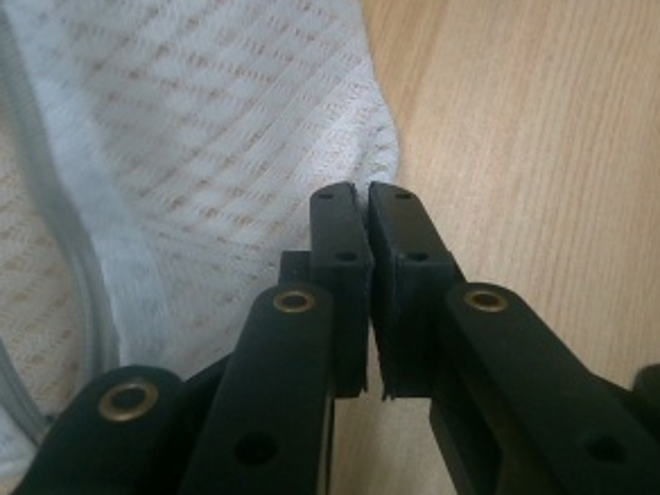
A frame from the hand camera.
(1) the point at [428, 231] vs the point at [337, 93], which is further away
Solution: The point at [337, 93] is deeper.
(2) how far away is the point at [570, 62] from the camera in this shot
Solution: Approximately 13.2 centimeters.
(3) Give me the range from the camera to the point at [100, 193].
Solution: About 11.0 centimeters.
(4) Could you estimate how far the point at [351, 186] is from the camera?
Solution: Maybe 10.5 centimeters.
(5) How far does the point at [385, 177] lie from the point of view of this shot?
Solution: 11.5 centimeters from the camera.
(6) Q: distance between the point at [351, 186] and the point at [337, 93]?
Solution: About 3.1 centimeters, straight-line.
